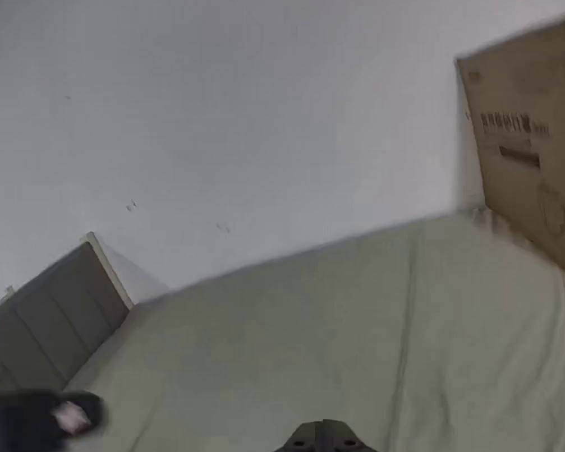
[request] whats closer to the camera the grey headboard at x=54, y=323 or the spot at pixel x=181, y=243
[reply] grey headboard at x=54, y=323
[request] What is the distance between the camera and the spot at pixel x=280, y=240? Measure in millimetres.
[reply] 1142
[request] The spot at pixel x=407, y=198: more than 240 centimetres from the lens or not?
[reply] Nope.
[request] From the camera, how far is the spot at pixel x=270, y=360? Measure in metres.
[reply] 0.595
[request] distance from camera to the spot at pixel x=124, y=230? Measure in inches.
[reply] 48.6
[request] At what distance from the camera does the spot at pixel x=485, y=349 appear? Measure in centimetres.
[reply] 40.6
